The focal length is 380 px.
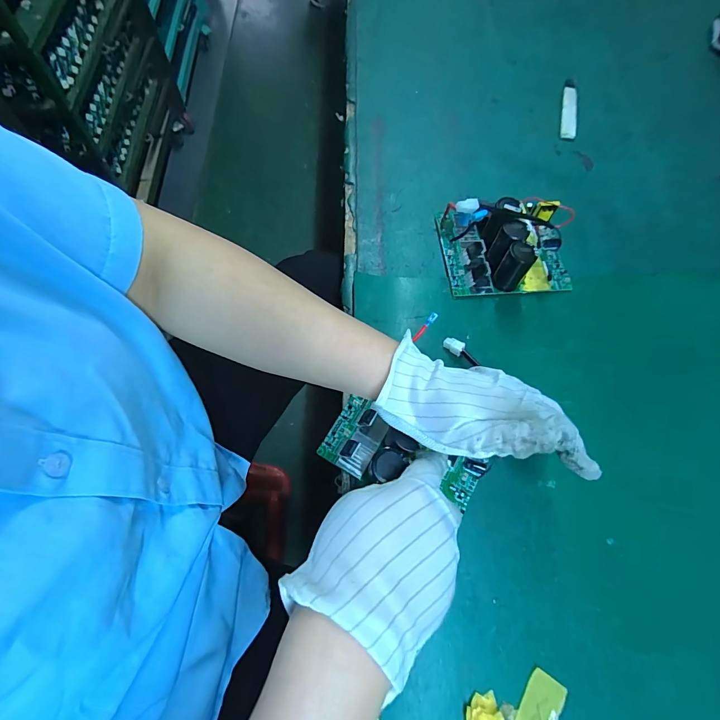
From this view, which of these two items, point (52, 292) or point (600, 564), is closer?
point (52, 292)

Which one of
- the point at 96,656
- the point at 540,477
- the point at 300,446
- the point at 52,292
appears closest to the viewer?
the point at 96,656

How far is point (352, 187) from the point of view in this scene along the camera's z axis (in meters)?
0.484

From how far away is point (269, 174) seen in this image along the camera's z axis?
69.04 inches

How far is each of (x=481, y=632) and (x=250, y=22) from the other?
280.1 cm

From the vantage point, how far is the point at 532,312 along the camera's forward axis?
415 millimetres

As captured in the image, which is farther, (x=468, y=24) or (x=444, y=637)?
(x=468, y=24)

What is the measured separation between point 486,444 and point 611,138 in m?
0.557

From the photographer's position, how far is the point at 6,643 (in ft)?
0.462

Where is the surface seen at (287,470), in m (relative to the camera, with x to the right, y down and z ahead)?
(-0.194, 0.295, 1.007)

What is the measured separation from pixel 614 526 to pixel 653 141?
1.818ft

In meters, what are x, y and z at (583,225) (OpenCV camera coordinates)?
(0.292, -0.175, 0.491)

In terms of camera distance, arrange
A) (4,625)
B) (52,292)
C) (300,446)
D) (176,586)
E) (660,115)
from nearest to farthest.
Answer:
(4,625)
(52,292)
(176,586)
(660,115)
(300,446)

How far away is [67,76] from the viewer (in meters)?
0.893

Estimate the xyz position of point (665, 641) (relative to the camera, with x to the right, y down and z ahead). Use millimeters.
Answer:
(243, 224, 300)

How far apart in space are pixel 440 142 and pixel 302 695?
0.584 m

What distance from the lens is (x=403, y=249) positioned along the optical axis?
44.7 centimetres

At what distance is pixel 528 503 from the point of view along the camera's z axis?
335 mm

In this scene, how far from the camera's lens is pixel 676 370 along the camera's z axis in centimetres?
41.1

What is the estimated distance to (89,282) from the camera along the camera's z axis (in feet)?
0.753

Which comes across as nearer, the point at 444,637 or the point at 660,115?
the point at 444,637

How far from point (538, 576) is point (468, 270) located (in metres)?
0.306

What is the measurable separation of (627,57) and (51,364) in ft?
2.915
